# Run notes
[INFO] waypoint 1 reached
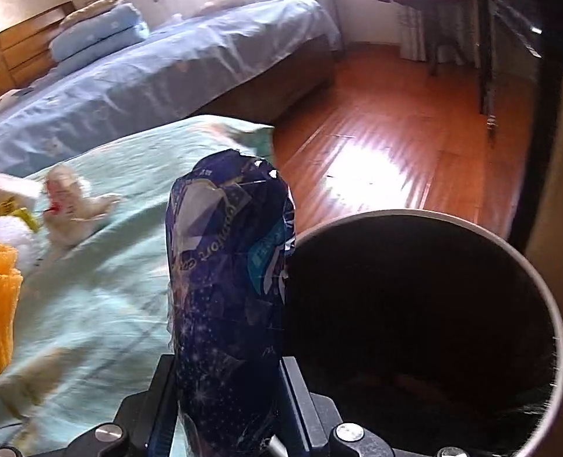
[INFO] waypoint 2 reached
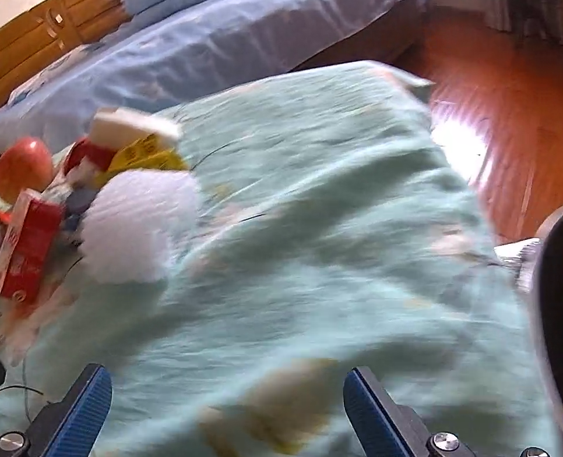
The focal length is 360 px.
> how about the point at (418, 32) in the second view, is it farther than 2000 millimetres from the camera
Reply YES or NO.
NO
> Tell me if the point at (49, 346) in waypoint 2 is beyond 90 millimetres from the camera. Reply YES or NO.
YES
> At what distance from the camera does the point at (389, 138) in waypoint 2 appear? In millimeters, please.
about 241 millimetres
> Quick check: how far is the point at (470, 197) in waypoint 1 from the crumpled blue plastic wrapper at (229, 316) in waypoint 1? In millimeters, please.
about 1086 millimetres
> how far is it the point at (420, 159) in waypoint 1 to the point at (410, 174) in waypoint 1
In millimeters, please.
about 110 millimetres
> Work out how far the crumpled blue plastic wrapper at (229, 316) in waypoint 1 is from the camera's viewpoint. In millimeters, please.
about 94 millimetres
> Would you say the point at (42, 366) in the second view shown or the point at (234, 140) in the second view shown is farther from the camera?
the point at (234, 140) in the second view shown
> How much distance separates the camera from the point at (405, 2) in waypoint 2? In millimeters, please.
about 1351 millimetres
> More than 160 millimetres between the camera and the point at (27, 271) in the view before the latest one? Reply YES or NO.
YES
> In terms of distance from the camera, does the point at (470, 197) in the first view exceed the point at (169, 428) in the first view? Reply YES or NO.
YES
